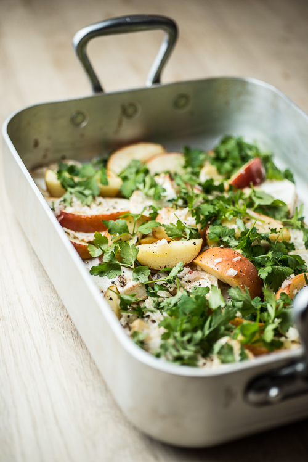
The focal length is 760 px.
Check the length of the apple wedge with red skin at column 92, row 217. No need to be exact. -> around 65mm
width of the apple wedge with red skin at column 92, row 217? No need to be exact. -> around 23mm
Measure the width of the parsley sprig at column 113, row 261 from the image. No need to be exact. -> around 33mm
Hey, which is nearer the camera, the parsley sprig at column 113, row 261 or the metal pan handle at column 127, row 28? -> the parsley sprig
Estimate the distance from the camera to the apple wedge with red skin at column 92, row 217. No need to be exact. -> around 705mm
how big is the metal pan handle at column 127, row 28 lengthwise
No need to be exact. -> around 103mm
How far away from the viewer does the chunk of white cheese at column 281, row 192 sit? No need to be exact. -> around 768mm
